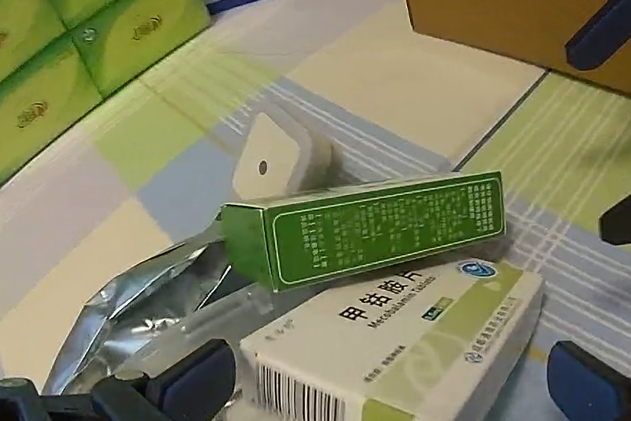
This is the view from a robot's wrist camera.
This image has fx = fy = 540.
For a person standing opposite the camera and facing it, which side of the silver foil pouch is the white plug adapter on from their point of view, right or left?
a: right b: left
b
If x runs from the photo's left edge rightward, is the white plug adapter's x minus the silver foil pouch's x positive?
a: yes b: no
a
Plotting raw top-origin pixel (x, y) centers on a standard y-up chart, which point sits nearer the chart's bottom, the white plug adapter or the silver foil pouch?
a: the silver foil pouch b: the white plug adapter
b
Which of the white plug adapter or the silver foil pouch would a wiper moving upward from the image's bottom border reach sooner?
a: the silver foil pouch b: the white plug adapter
a
